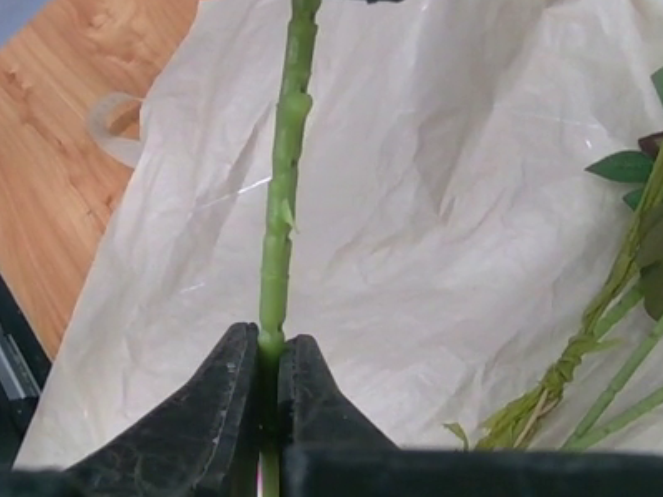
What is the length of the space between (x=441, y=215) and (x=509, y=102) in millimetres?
67

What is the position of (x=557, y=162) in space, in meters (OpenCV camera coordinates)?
(0.108, -0.041, 0.347)

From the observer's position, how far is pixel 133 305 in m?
0.385

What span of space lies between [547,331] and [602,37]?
0.150 meters

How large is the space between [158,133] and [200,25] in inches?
3.79

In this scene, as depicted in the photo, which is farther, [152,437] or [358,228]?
[358,228]

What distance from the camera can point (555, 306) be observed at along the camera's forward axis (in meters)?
0.322

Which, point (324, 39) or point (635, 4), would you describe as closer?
point (635, 4)

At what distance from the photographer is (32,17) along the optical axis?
572 mm

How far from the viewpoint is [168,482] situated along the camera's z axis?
7.0 cm

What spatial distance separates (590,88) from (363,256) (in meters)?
0.138

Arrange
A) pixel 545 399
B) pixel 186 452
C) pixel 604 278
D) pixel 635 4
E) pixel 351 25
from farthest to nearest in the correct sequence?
pixel 351 25
pixel 635 4
pixel 604 278
pixel 545 399
pixel 186 452

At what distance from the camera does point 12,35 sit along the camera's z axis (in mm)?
572

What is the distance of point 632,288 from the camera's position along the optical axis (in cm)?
29.9

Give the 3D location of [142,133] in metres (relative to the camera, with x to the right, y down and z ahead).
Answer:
(-0.116, -0.070, 0.431)

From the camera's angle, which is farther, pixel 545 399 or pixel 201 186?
pixel 201 186

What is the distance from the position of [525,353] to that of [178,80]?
0.862 feet

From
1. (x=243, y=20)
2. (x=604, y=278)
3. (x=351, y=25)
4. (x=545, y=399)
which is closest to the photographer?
(x=545, y=399)

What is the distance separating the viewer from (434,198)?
0.359 metres

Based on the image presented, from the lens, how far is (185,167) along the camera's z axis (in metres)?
0.399

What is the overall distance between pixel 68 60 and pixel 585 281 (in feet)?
1.332

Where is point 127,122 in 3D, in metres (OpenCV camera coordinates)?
(-0.139, -0.085, 0.478)

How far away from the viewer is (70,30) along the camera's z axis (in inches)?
21.46
